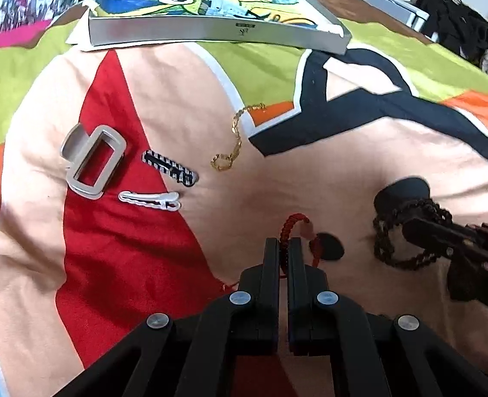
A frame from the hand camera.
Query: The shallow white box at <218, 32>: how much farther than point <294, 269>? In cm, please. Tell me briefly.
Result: The shallow white box at <218, 32> sits 16.5 centimetres further back.
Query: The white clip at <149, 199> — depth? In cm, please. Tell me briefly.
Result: Looks like 22.2 centimetres.
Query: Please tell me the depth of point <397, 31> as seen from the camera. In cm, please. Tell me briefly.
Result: 44.5 centimetres.
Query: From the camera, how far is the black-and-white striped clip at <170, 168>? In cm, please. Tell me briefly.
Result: Looks like 24.0 centimetres.
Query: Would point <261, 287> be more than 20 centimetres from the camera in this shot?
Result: no
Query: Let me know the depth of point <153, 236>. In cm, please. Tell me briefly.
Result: Maybe 19.9 centimetres.
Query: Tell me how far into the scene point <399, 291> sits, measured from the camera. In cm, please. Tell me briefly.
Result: Approximately 17.5 centimetres.
